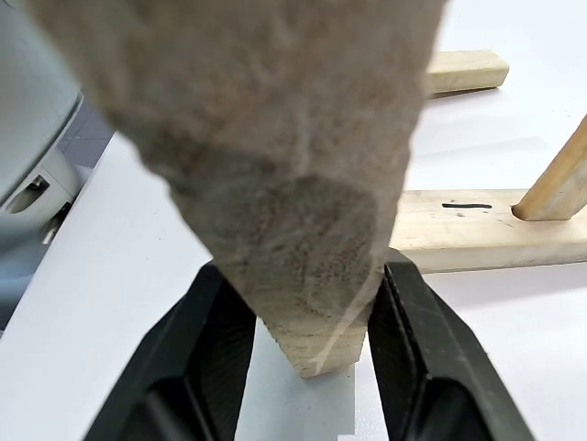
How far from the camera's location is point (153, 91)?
0.04m

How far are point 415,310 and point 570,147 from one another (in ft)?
0.39

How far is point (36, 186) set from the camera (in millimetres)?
158

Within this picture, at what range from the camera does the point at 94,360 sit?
0.402ft

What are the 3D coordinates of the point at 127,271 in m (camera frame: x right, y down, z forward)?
(-0.096, 0.020, 0.149)

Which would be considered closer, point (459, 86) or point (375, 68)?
point (375, 68)

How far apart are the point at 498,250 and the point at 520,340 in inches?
1.64

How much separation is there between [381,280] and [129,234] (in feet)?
0.51

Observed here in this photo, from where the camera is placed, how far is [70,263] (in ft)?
0.50

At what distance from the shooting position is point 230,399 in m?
0.07

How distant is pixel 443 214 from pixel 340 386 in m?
0.10

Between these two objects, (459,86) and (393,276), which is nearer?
(393,276)

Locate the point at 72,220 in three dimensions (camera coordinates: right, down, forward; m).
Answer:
(-0.143, -0.008, 0.171)

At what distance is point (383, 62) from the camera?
0.128ft

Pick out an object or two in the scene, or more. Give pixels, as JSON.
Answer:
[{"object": "board", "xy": [274, 138]}]

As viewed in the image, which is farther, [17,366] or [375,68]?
[17,366]

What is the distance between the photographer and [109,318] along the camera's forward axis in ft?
0.44

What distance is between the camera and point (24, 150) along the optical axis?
0.14 metres
